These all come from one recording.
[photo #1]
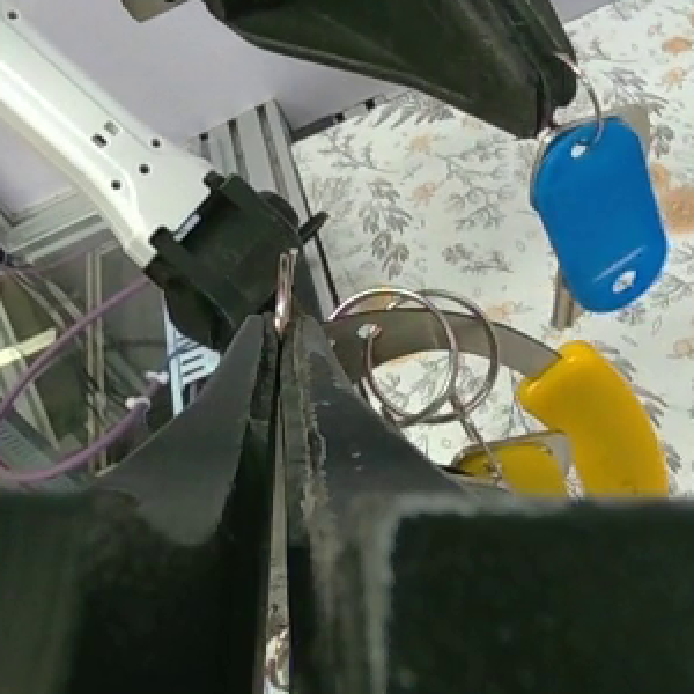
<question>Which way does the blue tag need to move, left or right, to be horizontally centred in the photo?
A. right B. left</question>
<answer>B. left</answer>
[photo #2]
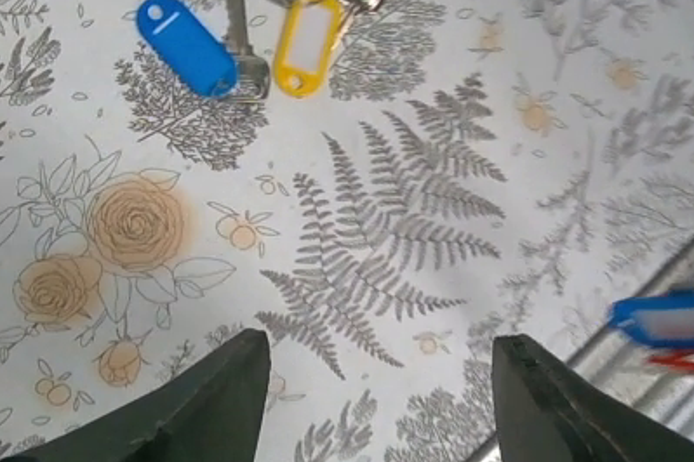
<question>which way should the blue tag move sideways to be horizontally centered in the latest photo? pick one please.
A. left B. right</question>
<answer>B. right</answer>
